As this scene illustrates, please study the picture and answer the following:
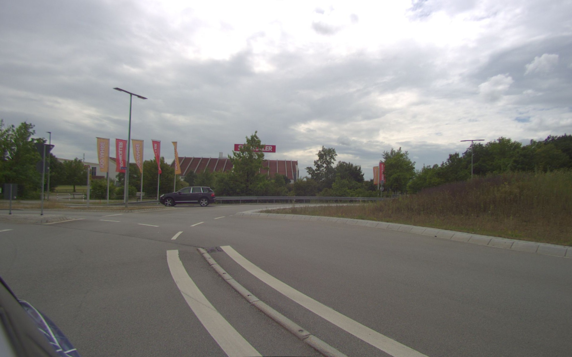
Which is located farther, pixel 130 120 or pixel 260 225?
pixel 130 120

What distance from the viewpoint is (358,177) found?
7709 cm

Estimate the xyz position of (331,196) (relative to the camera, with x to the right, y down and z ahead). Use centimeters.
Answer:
(677, 255, 4052)

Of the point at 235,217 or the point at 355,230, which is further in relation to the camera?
the point at 235,217

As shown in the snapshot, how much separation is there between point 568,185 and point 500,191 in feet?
8.31

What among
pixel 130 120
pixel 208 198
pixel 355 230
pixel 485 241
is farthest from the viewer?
pixel 208 198

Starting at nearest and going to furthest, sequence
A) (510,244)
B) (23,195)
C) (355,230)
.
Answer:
(510,244) → (355,230) → (23,195)

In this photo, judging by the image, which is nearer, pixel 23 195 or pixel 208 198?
pixel 208 198

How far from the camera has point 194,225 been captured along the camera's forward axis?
12.0m

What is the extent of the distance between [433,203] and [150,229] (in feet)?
47.2

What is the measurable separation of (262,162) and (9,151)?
34567mm

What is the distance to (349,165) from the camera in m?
79.9

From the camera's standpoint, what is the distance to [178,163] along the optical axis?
121 ft

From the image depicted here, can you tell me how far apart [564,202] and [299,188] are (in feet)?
124

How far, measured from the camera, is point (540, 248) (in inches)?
273

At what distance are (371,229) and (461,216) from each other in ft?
20.0

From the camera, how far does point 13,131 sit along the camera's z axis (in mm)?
39282

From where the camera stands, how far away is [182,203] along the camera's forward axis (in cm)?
2509

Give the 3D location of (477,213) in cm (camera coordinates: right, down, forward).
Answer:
(912, 165, 1385)

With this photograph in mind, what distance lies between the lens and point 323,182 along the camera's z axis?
52095 mm

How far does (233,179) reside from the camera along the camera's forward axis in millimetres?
39824

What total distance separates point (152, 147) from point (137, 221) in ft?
84.0

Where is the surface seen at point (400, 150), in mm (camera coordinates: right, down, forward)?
(28644, -6206, 71481)
